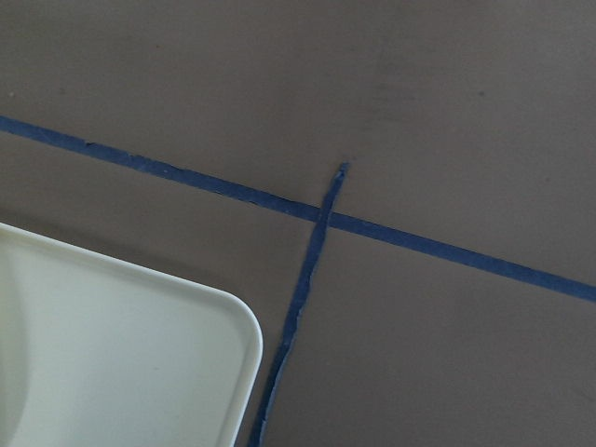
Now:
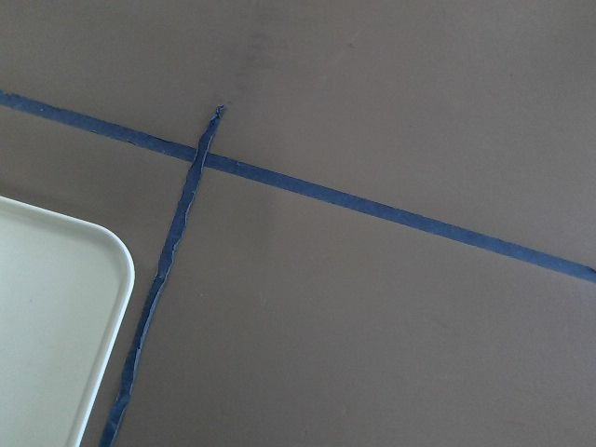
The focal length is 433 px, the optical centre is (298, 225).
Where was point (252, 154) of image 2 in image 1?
[378, 212]
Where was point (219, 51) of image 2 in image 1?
[341, 105]
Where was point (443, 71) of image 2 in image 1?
[582, 118]
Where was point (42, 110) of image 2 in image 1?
[165, 171]
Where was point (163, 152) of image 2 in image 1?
[286, 212]
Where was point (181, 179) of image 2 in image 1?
[304, 240]
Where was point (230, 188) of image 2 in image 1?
[355, 249]
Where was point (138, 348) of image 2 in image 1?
[263, 420]
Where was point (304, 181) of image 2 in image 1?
[434, 241]
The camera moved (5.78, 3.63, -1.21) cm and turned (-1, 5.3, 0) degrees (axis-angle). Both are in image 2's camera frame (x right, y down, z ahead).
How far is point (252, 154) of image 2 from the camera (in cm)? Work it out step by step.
Same point in image 1: (378, 212)
Lens distortion: small
Without the rotation = (378, 212) rotated by (1, -5.3, 0) degrees = (337, 205)
Parallax in x = 337 - 252 = 85 px
Pixels from centre = 337 - 298 = 39 px
Depth = (focal length * move right - pixels from centre * move ahead) / parallax = (433 * 5.78 - 39 * (-1.21)) / 85 = (2502.74 - (-47.19)) / 85 = 2549.93 / 85 = 30.0 cm
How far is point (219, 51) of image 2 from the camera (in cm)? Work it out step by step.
Same point in image 1: (341, 105)
Lens distortion: small
Without the rotation = (341, 105) rotated by (1, -5.3, 0) degrees = (301, 97)
Parallax in x = 301 - 219 = 82 px
Pixels from centre = 301 - 298 = 3 px
Depth = (focal length * move right - pixels from centre * move ahead) / parallax = (433 * 5.78 - 3 * (-1.21)) / 82 = (2502.74 - (-3.63)) / 82 = 2506.37 / 82 = 30.6 cm
